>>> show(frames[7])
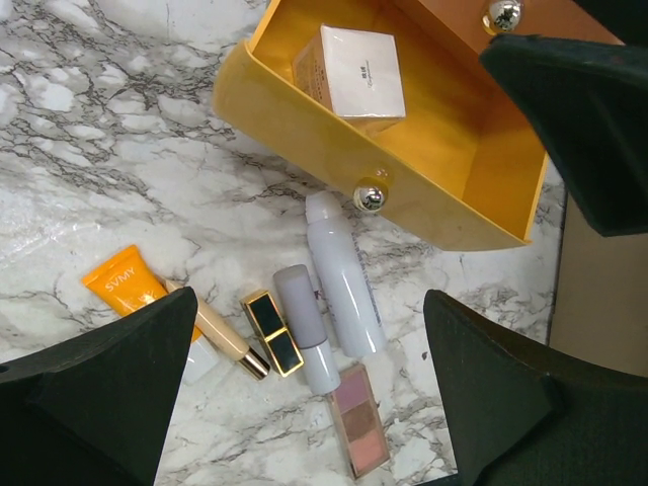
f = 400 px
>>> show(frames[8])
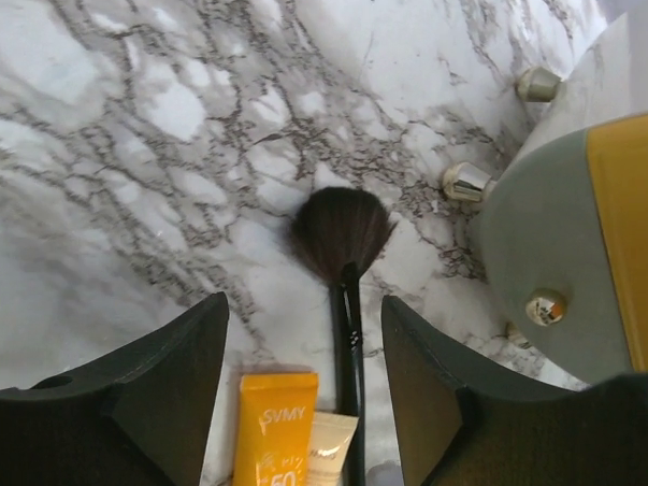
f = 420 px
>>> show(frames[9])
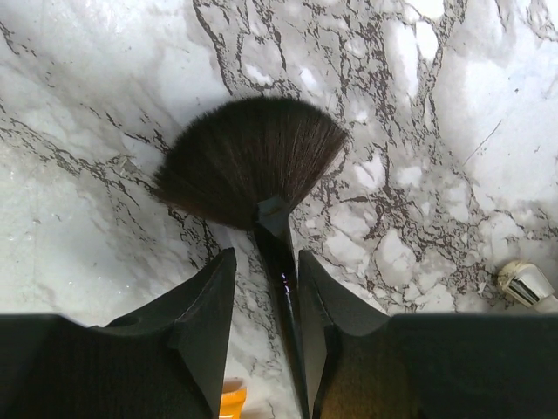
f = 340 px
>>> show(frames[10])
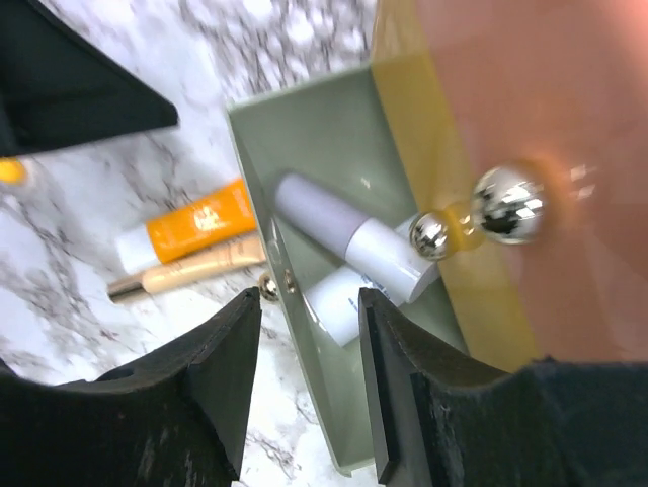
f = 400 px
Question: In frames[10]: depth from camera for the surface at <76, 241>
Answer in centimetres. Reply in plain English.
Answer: The picture puts the surface at <76, 241> at a depth of 32.0 cm.

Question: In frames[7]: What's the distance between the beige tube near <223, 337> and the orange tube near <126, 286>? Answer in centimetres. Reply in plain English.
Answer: The distance of the beige tube near <223, 337> from the orange tube near <126, 286> is about 8.5 cm.

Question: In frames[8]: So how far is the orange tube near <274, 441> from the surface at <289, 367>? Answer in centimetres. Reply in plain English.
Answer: A string stretched from the orange tube near <274, 441> to the surface at <289, 367> would measure 3.5 cm.

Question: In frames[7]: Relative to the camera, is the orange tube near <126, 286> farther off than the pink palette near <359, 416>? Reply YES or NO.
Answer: NO

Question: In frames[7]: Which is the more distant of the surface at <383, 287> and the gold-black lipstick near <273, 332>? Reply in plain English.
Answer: Ranking the surface at <383, 287> and the gold-black lipstick near <273, 332> by depth, the farther comes out as the surface at <383, 287>.

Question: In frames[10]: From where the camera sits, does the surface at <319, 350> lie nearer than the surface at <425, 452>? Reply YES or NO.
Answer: NO

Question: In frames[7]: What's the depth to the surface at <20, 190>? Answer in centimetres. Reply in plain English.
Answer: The distance between the lens and the surface at <20, 190> is 28.6 cm.

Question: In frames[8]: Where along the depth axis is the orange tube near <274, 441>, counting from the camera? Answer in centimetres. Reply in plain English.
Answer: The estimated depth of the orange tube near <274, 441> from the camera is 18.7 cm.

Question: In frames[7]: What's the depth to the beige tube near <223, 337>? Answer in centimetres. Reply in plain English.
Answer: The estimated depth of the beige tube near <223, 337> from the camera is 32.8 cm.

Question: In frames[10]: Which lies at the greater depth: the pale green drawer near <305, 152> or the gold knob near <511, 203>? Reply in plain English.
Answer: Out of the pale green drawer near <305, 152> and the gold knob near <511, 203>, the one further from the camera is the pale green drawer.

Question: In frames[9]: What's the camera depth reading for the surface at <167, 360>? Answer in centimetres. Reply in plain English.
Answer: The z-distance from the camera to the surface at <167, 360> is 6.2 cm.

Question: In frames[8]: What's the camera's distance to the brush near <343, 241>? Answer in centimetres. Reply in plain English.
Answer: In camera coordinates, the brush near <343, 241> has a depth of 20.9 cm.

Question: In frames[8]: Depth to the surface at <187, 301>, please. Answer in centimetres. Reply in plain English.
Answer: From the lens, the surface at <187, 301> is about 17.3 cm away.

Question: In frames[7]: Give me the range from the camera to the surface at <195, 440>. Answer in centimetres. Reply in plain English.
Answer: Along the camera's viewing axis, the surface at <195, 440> is 33.2 cm out.

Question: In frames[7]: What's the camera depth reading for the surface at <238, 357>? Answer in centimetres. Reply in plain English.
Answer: From the lens, the surface at <238, 357> is about 33.4 cm away.

